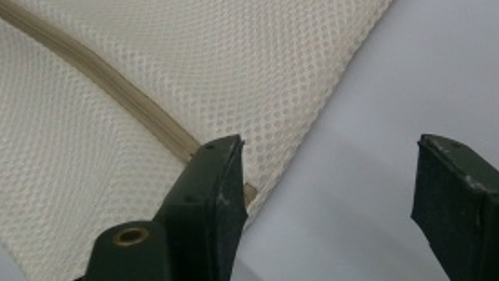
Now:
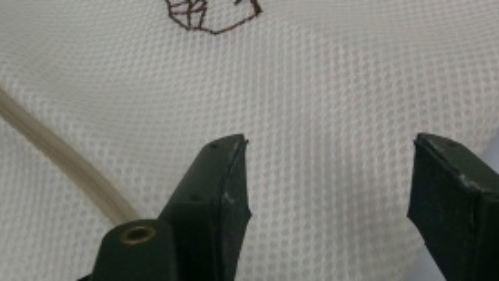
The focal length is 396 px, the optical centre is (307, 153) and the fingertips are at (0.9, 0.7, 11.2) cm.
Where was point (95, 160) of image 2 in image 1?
[94, 44]
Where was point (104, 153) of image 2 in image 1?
[103, 39]
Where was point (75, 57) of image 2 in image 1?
out of view
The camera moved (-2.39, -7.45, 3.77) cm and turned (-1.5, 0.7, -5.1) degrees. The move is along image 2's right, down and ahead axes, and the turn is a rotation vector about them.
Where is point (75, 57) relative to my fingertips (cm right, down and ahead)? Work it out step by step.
Match in image 1: out of view, so can't triangulate
Depth: about 19.1 cm
Right of the camera = (x - centre x) * depth / focal length = (75 - 307) * 19.1 / 396 = -11.2 cm
Down from the camera = (y - centre y) * depth / focal length = (57 - 153) * 19.1 / 396 = -4.6 cm
From the fingertips = (right, down, depth) - fingertips = (-11.2, -4.6, 19.1) - (0.9, 0.7, 11.2) = (-12.1, -5.3, 7.9) cm
Between the fingers? no
